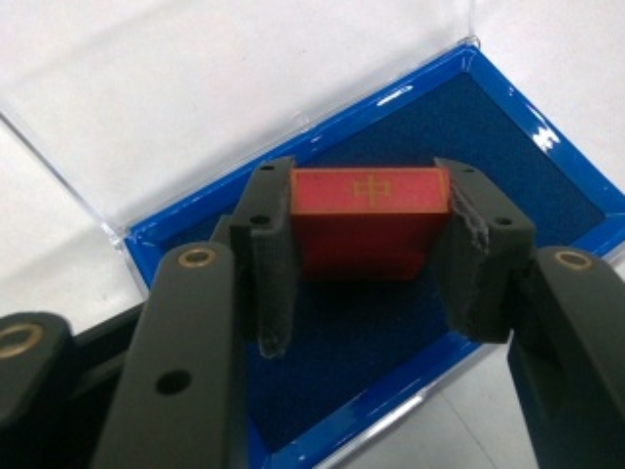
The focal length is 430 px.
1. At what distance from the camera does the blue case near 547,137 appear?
About 130 mm.
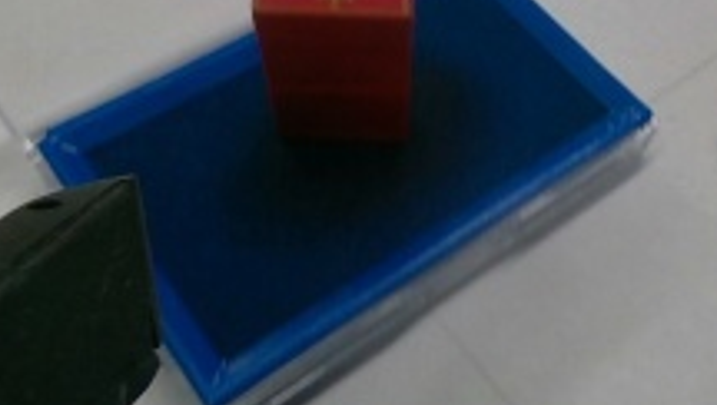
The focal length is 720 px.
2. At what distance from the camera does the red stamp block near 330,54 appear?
About 159 mm.
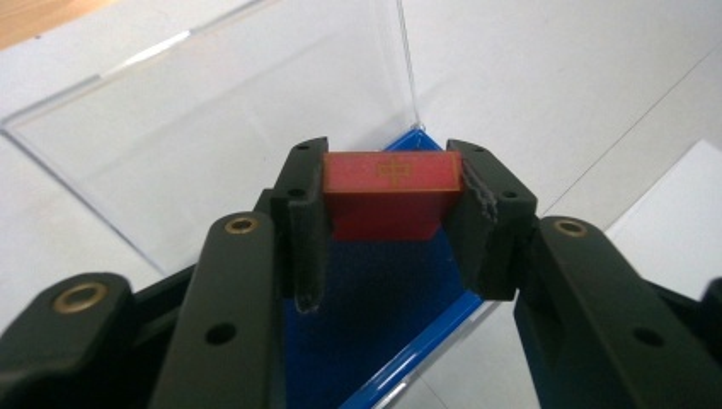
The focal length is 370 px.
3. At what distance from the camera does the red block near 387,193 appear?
About 98 mm.
